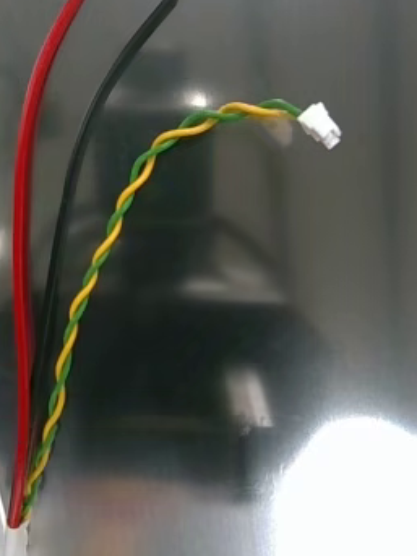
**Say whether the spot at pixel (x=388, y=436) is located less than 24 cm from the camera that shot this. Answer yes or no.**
Yes

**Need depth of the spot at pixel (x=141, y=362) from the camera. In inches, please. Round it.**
Roughly 5 in

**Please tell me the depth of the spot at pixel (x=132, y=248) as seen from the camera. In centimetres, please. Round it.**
Roughly 12 cm

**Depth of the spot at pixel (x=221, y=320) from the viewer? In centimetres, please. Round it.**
Roughly 12 cm

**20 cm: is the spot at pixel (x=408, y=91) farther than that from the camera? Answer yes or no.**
No

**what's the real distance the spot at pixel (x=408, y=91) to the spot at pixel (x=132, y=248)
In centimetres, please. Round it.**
Roughly 5 cm

